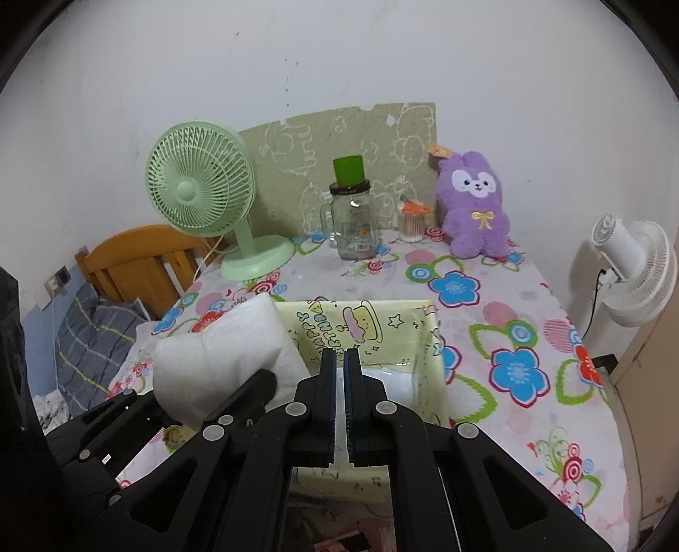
The box seen at 361,327 vs the pillow seen at 221,357: how much deeper into the scene is the first?
A. 191 millimeters
B. 114 millimeters
Answer:
B
The point at 186,220 vs the flowered tablecloth seen at 488,306: how much deeper into the scene is the first?
A. 56 millimeters
B. 201 millimeters
C. 30 millimeters
D. 106 millimeters
Answer:
A
The point at 332,108 vs the point at 245,363: how much deeper into the scene is the first?
A. 143 millimeters
B. 313 millimeters
Answer:
B
Straight-line distance, the purple plush rabbit seen at 475,204 to the flowered tablecloth seen at 488,306?
A. 409 millimeters
B. 191 millimeters
Answer:
B
Could you tell me how far apart the pillow seen at 221,357 and the point at 172,316 really are?
A. 680 millimeters
B. 409 millimeters
C. 1130 millimeters
Answer:
B
What's the range from the camera to the point at 336,104?
A. 436 millimeters
B. 220 millimeters
Answer:
A
